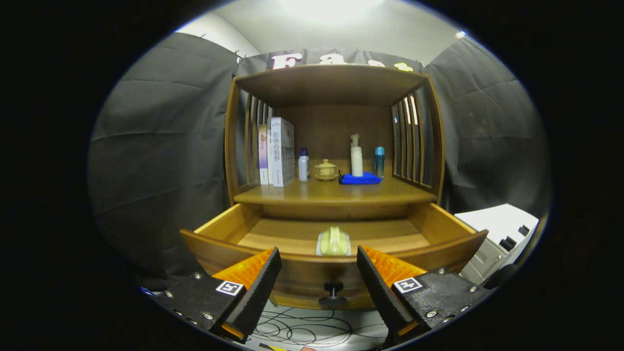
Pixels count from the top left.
Operator: Farther one, the lidded yellowish jar @ 325,170 or the countertop @ 336,194?
a: the countertop
b: the lidded yellowish jar
Robot: b
Operator: So how far away from us is the white pump bottle @ 357,156 in this picture?
a: 99.4 centimetres
b: 173.2 centimetres
c: 57.0 centimetres
d: 301.8 centimetres
Robot: c
Operator: Length of the straight line joining the white pump bottle @ 357,156 and the folded blue cloth @ 360,179?
a: 11.7 centimetres
b: 23.4 centimetres
c: 5.9 centimetres
d: 46.8 centimetres
Robot: a
Operator: Is distance camera to the wooden cabinet @ 336,85 smaller than 60 centimetres?
a: Yes
b: No
Robot: a
Operator: The surface at 267,139: less than 100 centimetres from camera?
a: Yes
b: No
Robot: a
Operator: how far between the surface at 267,139 and the countertop @ 336,194
a: 67.6 centimetres
b: 15.3 centimetres
c: 32.2 centimetres
Robot: c
Operator: is the slim blue bottle @ 379,162 more distant from the lens than the surface at 268,199
a: No
b: Yes
Robot: b
Operator: Depth reading at the surface at 232,108?
a: 33.0 centimetres
b: 46.4 centimetres
c: 91.8 centimetres
d: 65.3 centimetres
Robot: a
